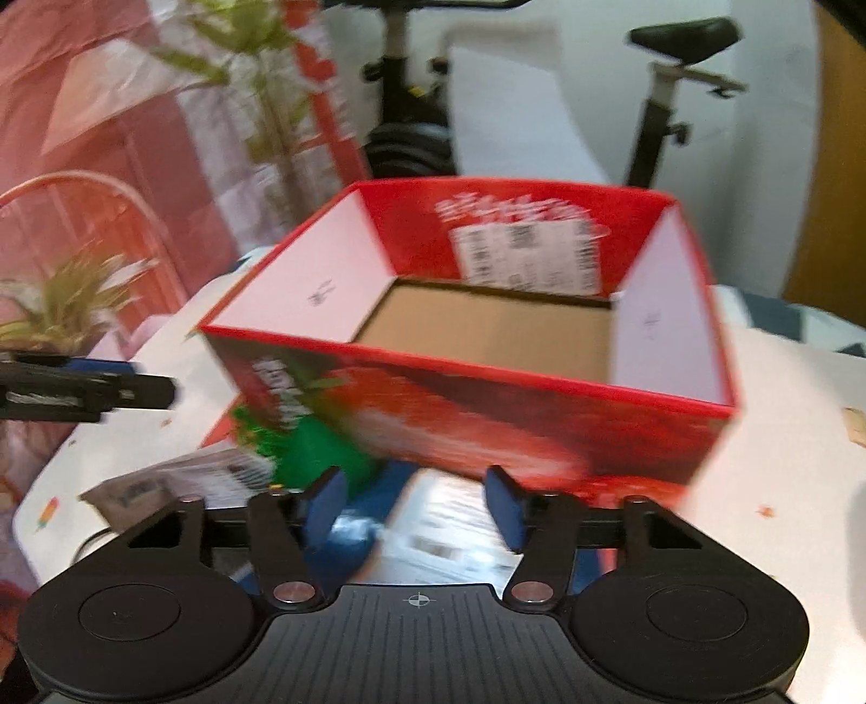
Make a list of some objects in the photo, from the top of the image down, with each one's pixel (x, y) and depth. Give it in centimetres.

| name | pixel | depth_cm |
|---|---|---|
| exercise bike | [412, 137] | 81.7 |
| red cardboard box | [558, 336] | 34.1 |
| green package | [313, 447] | 23.8 |

